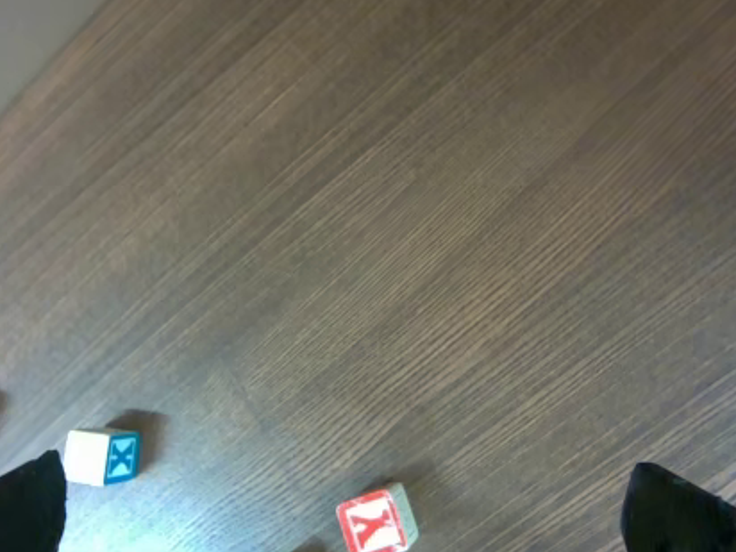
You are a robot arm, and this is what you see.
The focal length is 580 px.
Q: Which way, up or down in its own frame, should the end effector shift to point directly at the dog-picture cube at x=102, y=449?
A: down
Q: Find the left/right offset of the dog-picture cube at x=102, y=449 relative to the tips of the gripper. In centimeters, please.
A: 14.5 left
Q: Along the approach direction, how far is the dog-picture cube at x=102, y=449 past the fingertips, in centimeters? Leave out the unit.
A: 19.6
